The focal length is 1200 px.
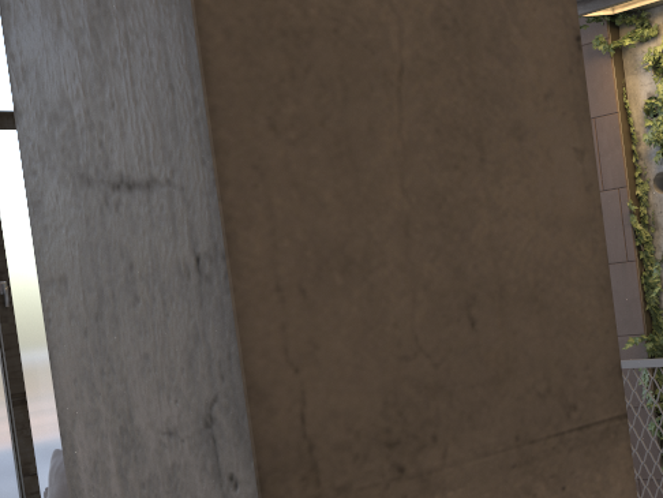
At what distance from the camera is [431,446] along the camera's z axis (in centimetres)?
115

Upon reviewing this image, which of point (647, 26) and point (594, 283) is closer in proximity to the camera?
point (594, 283)

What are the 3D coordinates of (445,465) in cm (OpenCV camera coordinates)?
(11, 21, 115)

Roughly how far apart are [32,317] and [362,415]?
8012 mm

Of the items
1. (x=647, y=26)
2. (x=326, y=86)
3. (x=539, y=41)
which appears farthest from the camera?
(x=647, y=26)

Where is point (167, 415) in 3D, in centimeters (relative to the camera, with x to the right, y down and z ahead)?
(-15, 15, 111)

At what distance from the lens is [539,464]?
1.24 meters

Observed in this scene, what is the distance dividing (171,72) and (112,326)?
0.26 meters

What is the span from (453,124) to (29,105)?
43cm

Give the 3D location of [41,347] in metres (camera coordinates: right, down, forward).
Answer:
(-2.06, 0.71, 8.82)

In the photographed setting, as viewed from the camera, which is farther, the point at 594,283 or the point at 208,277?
the point at 594,283

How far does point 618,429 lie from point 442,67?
0.46 m

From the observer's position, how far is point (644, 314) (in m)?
7.92

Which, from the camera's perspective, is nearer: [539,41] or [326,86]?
[326,86]

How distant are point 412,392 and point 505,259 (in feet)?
0.64

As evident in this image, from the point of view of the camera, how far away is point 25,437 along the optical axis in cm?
859

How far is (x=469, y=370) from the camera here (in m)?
1.19

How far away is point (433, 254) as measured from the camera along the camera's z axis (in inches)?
46.2

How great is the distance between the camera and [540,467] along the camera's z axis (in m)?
1.24

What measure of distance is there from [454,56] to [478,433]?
383 millimetres

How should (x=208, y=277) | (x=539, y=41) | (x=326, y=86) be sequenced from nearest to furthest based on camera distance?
1. (x=208, y=277)
2. (x=326, y=86)
3. (x=539, y=41)

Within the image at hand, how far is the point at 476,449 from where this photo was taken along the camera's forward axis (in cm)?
118

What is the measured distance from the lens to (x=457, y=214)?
3.95ft
